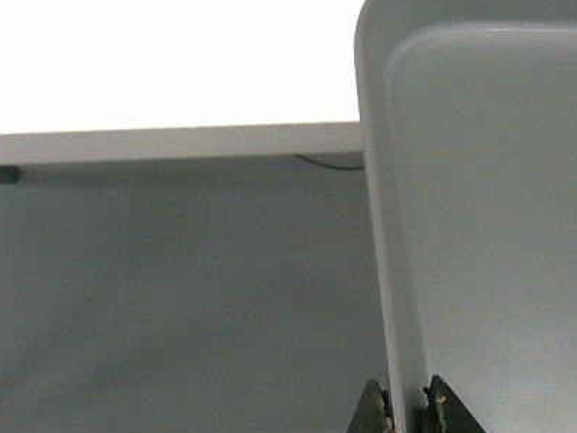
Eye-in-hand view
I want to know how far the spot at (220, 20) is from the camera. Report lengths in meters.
0.311
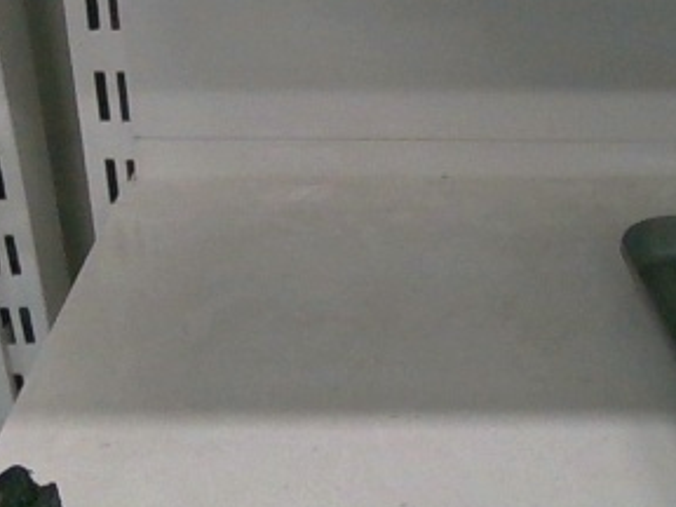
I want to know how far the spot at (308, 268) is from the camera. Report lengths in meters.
0.433
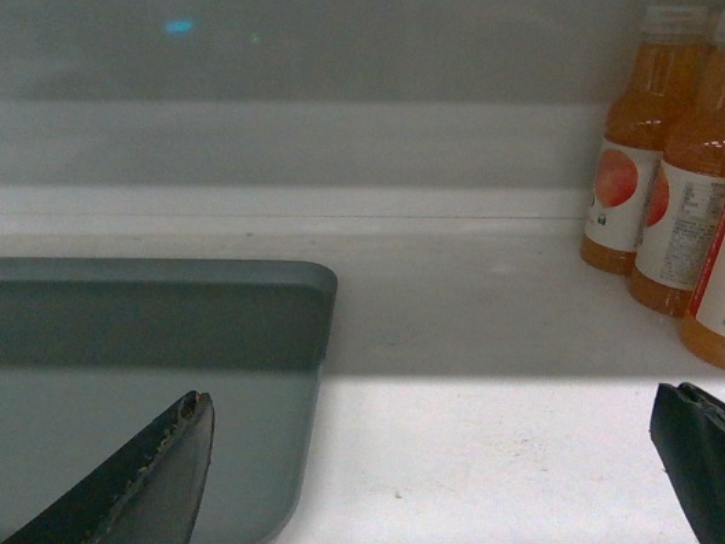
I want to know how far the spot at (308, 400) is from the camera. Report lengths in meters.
0.317
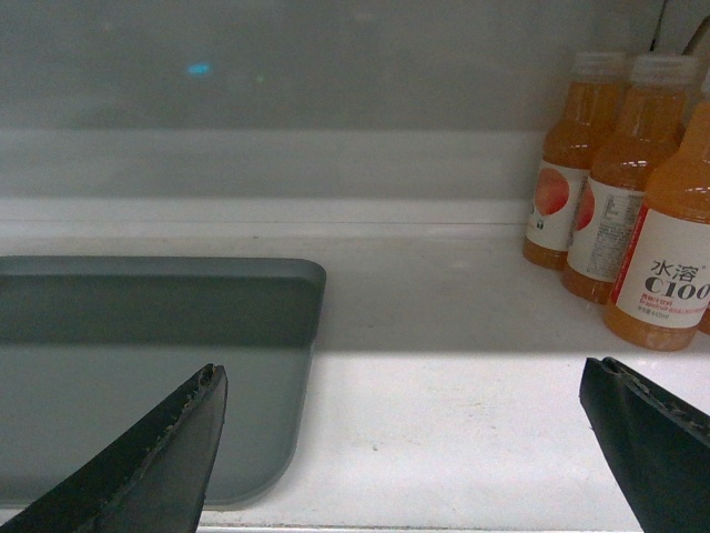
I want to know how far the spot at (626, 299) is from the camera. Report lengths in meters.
0.344
